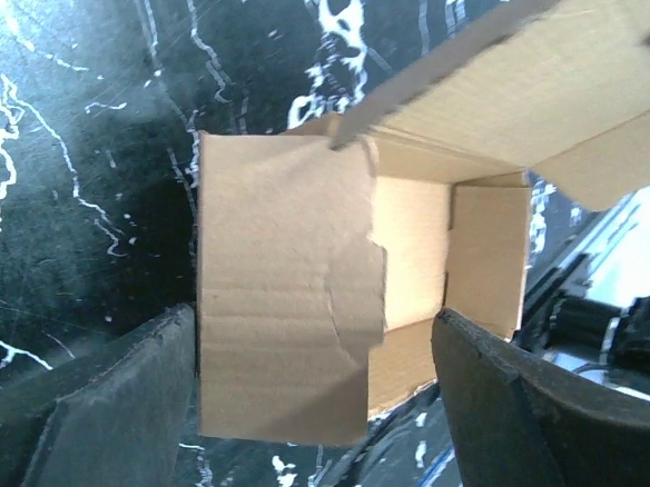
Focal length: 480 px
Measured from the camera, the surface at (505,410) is 0.089 m away.
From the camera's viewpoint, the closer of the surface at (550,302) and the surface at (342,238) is the surface at (342,238).
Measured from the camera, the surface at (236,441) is 0.229 m away.
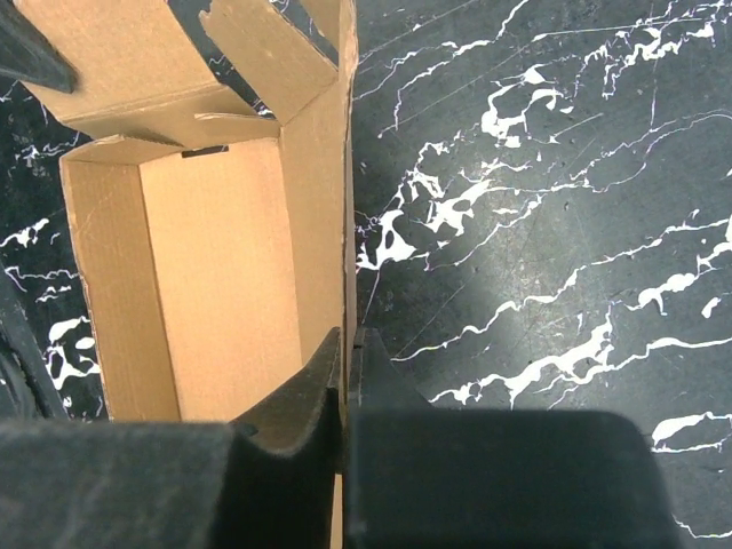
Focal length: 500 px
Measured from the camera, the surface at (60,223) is 0.314 m away.
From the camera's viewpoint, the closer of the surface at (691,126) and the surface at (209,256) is the surface at (691,126).
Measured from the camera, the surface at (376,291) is 0.277 m away.
